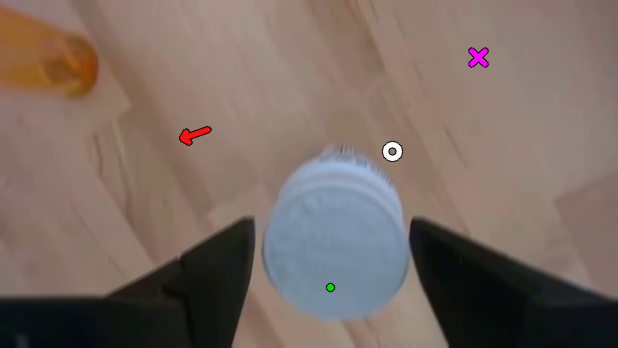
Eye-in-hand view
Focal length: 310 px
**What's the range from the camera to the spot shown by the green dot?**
9.2 cm

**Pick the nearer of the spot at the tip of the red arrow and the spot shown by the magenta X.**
The spot shown by the magenta X

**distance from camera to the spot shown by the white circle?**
17.6 cm

